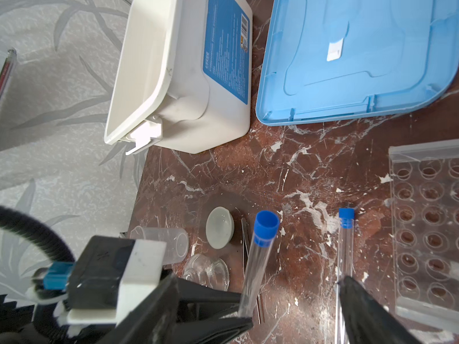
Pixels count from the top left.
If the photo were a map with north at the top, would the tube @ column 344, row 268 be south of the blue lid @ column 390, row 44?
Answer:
yes
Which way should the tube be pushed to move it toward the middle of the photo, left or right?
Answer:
left
